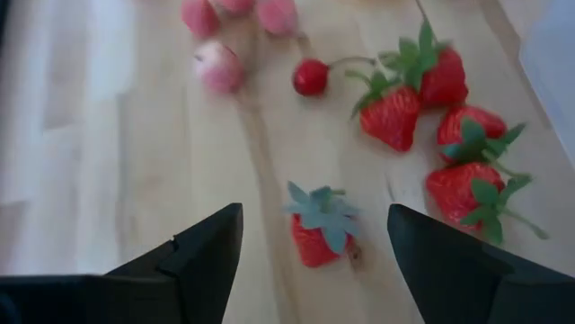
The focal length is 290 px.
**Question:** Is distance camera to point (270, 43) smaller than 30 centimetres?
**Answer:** Yes.

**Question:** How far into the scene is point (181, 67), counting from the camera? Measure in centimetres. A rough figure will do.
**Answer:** Around 22 centimetres.

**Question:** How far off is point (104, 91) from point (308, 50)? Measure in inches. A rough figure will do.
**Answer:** Around 7 inches.

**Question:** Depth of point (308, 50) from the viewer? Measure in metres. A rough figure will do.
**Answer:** Around 0.20 metres.

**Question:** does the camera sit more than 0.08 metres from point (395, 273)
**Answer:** Yes.

